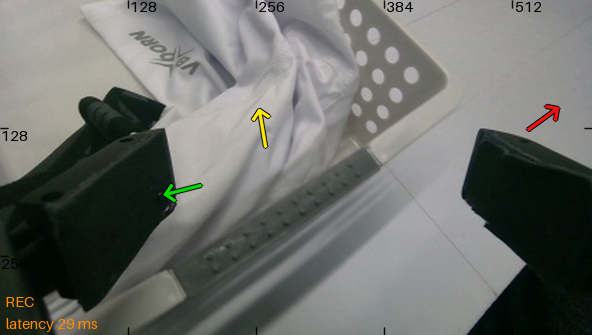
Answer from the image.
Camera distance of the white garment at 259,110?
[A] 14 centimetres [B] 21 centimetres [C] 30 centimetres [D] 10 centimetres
A
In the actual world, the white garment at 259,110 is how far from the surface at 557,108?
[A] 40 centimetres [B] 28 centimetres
B
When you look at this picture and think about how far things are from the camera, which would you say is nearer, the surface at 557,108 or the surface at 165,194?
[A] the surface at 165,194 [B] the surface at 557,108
A
